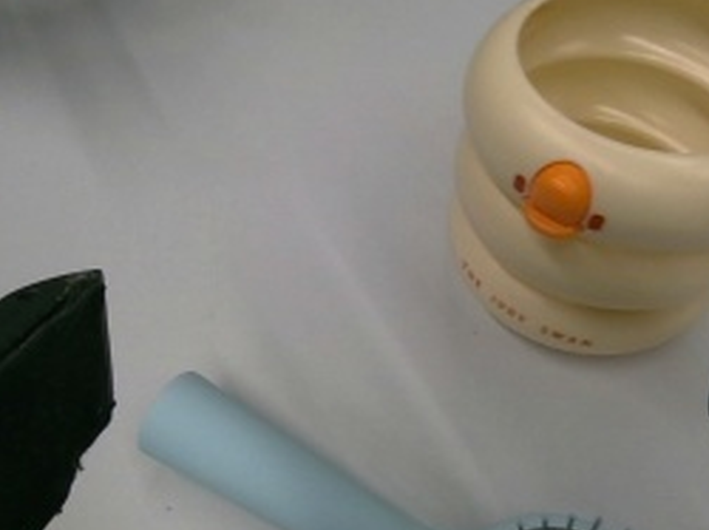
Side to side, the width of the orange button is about 1.5cm.
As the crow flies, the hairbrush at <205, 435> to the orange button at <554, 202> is 13.1cm.
